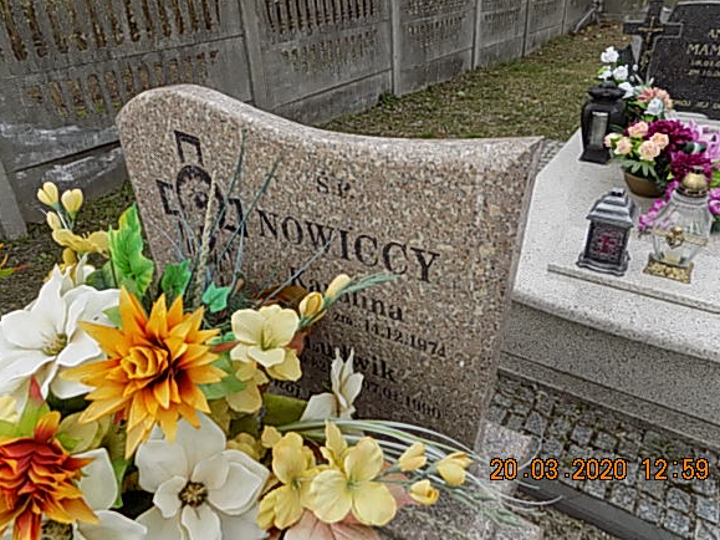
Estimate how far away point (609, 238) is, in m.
1.475
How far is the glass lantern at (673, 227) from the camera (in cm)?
145.6
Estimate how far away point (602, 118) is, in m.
2.390
